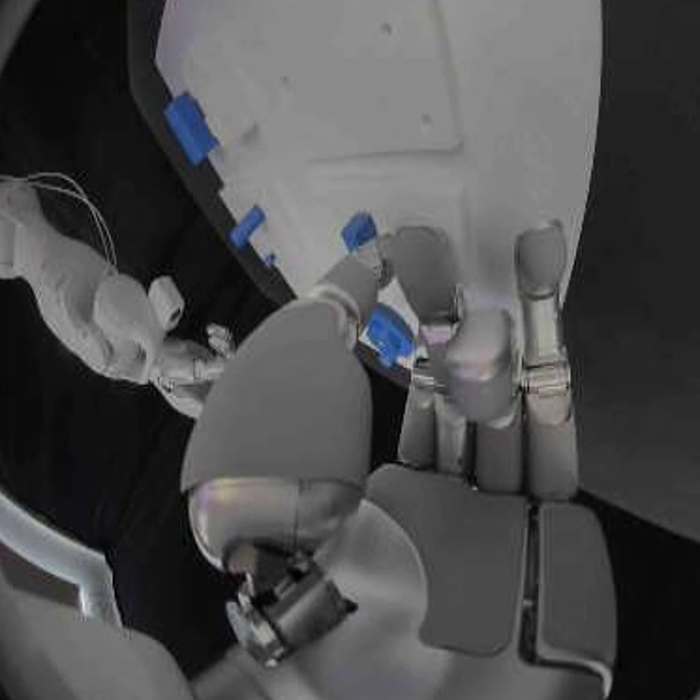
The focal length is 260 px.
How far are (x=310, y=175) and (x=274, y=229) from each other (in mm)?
106

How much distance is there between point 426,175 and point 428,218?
0.018 meters

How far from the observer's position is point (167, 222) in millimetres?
984

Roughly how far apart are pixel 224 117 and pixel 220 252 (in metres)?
1.257

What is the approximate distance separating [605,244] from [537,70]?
6.5cm

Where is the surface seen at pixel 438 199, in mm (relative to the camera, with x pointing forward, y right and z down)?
(102, 39, -55)

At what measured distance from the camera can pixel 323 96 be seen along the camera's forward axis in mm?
99

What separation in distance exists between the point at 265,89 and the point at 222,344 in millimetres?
242

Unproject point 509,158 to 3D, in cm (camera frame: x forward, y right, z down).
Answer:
(7.1, 5.9, -5.8)

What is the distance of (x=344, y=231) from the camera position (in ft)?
0.465

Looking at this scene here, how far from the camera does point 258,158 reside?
19.2 cm

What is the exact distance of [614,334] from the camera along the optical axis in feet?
0.280

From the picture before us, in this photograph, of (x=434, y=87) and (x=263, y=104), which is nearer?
(x=434, y=87)

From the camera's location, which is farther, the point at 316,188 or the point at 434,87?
the point at 316,188

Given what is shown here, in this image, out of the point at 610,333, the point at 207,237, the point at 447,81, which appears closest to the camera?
the point at 447,81

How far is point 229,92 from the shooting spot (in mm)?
138

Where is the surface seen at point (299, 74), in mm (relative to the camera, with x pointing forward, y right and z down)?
(96, -30, -109)

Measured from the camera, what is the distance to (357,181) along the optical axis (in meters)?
0.133

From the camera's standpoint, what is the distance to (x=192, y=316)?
120.9 centimetres

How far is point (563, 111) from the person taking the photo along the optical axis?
4.6cm

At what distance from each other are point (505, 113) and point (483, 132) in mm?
11

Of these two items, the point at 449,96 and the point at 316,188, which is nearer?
the point at 449,96

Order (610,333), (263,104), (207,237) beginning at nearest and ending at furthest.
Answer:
1. (610,333)
2. (263,104)
3. (207,237)
